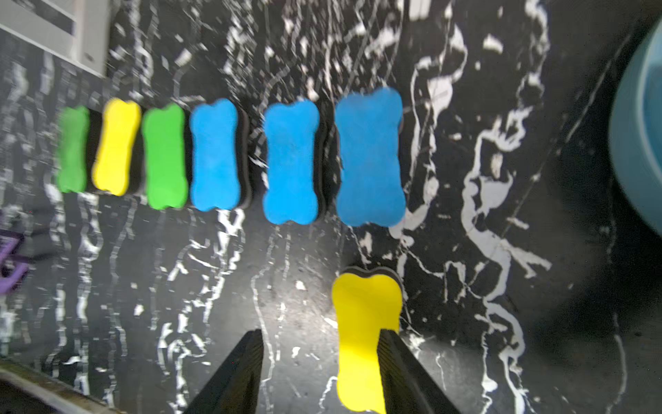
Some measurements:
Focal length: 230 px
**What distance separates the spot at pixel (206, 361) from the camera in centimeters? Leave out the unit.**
18.2

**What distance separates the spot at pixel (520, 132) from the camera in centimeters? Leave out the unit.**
12.6

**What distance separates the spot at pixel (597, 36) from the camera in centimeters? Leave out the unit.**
11.8

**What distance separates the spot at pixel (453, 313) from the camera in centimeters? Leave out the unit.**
13.3

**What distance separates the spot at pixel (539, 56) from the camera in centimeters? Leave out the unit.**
12.5

